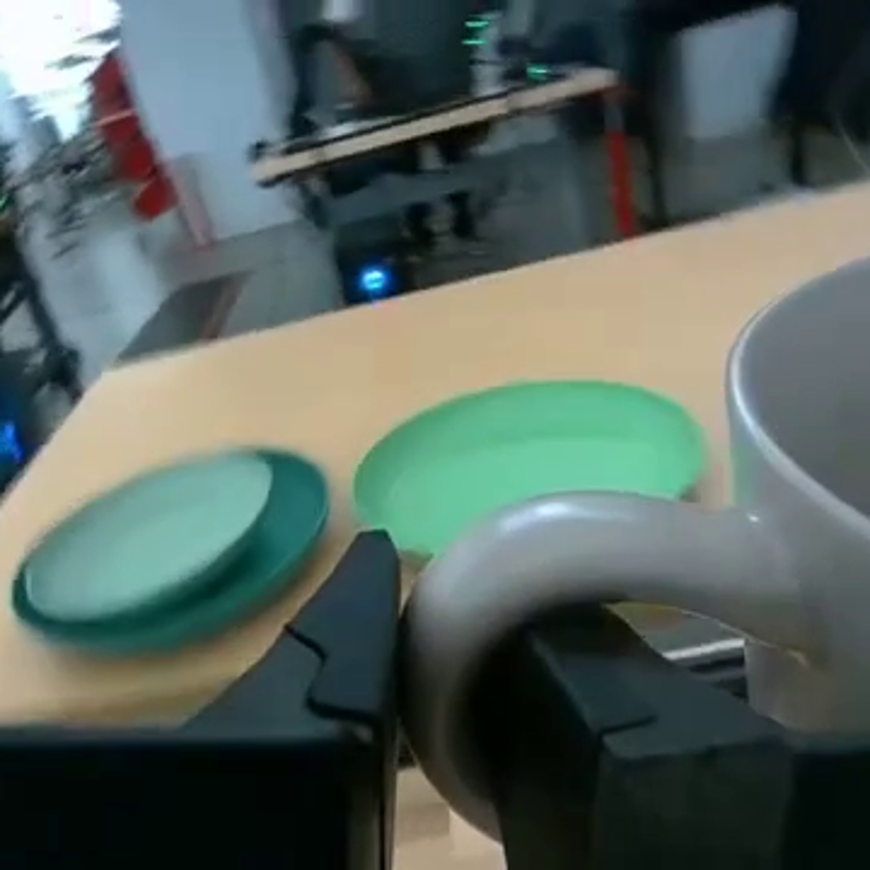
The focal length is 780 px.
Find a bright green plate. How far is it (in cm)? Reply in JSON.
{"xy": [518, 443], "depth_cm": 63.9}
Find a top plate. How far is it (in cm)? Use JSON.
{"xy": [153, 540], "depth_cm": 58.8}
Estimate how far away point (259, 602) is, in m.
0.528
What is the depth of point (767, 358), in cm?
10.6
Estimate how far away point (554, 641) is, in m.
0.074
